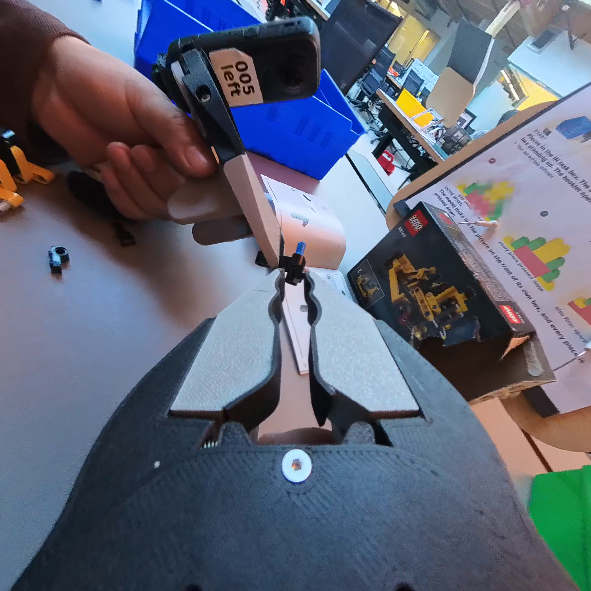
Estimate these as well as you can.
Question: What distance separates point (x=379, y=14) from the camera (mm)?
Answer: approx. 1102 mm

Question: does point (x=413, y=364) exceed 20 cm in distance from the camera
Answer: no

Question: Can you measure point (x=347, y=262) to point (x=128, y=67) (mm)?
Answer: approx. 277 mm

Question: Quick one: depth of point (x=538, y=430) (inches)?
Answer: approx. 9.6 in

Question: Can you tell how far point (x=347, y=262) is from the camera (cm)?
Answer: approx. 34.5 cm

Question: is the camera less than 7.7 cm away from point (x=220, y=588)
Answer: yes

